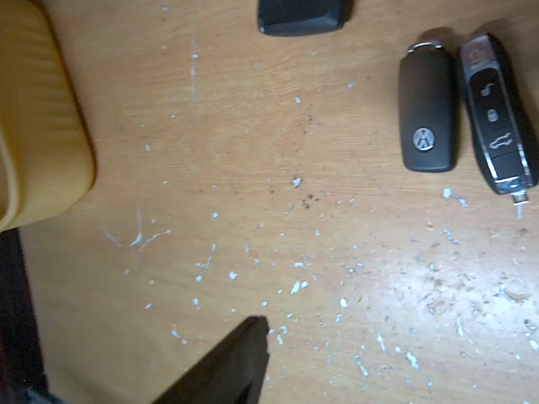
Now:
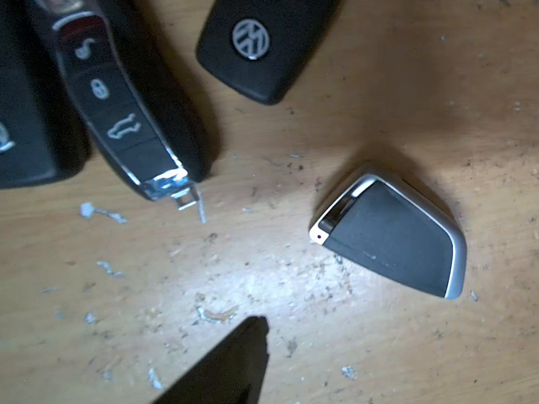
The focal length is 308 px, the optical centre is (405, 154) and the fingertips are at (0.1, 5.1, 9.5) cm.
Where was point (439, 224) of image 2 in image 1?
out of view
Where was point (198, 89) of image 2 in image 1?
[536, 117]
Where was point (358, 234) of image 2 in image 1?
out of view
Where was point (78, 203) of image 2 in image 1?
[443, 188]
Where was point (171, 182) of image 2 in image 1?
[518, 183]
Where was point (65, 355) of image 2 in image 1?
[412, 286]
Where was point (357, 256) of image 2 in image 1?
out of view
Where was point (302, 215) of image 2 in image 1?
out of view
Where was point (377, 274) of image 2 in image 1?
out of view
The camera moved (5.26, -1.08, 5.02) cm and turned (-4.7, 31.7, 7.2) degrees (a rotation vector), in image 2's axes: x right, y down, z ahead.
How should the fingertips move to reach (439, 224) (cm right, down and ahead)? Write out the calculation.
Same point in image 1: out of view, so can't triangulate
Depth by eye ≈ 13.7 cm
Right of the camera ≈ 1.5 cm
Down from the camera ≈ 2.9 cm
From the fingertips = (right, down, depth) - fingertips = (1.5, 2.9, 13.7) - (0.1, 5.1, 9.5) = (1.4, -2.2, 4.2) cm
Between the fingers? no
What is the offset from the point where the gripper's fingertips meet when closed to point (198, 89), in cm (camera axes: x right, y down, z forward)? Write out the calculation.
Same point in image 1: (536, 117)
Lens distortion: small
With the camera's turn undone = (536, 117) rotated by (4.7, -31.7, -7.2) degrees = (352, 89)
Parallax in x = 352 - 198 = 154 px
Pixels from centre = 352 - 405 = -53 px
Depth = (focal length · move right - pixels from centre · move ahead) / parallax = (308 · 5.26 - (-53) · 5.02) / 154 = (1620.08 - (-266.06)) / 154 = 1886.14 / 154 = 12.2 cm
Right of the camera ≈ -8.2 cm
Down from the camera ≈ -2.4 cm
From the fingertips = (right, down, depth) - fingertips = (-8.2, -2.4, 12.2) - (0.1, 5.1, 9.5) = (-8.3, -7.5, 2.7) cm
Between the fingers? no
